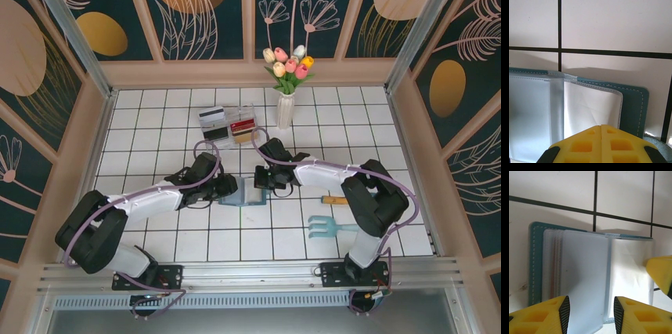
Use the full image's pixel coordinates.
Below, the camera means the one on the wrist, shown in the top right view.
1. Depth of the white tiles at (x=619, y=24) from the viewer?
about 3.9 inches
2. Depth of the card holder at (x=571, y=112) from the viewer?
about 4.6 inches
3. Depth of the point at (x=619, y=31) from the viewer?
about 4.0 inches
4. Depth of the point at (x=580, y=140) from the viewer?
about 2.8 inches
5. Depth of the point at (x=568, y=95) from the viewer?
about 4.6 inches
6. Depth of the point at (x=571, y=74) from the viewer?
about 5.0 inches
